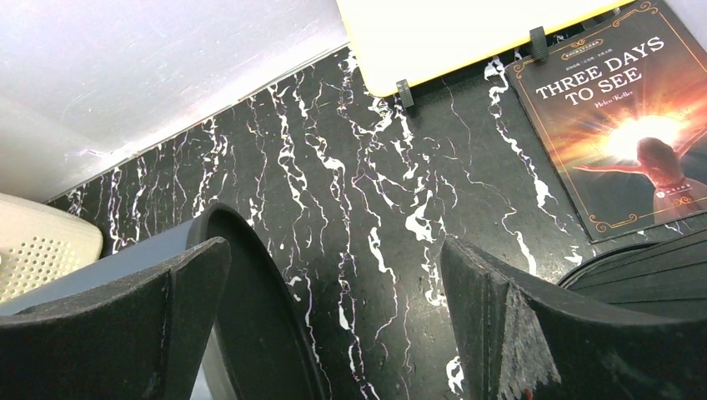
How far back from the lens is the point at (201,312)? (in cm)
11.9 cm, roughly.
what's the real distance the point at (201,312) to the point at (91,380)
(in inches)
2.0 in
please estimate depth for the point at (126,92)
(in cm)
I'd estimate 54.5 cm.
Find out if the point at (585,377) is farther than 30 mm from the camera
Yes.
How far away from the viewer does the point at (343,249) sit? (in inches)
Close to 16.5 in.
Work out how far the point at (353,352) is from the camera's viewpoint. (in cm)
37.7 cm.
